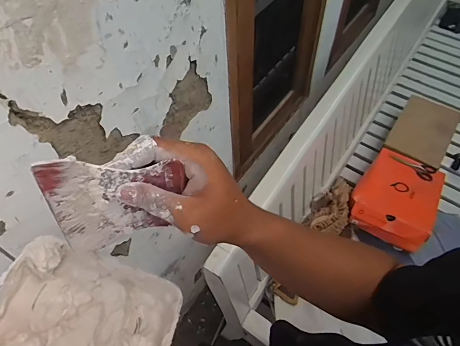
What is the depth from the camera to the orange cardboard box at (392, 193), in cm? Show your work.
Edge pixels: (356, 184), (436, 219)
Physical size across the line of sight ≈ 28.7 cm
Size in the image = √((436 − 356)² + (219 − 184)²) = 87 px
Focal length ≈ 340 px
Depth = focal length × physical size / size in the image = 340 × 28.7 / 87 = 112.2 cm
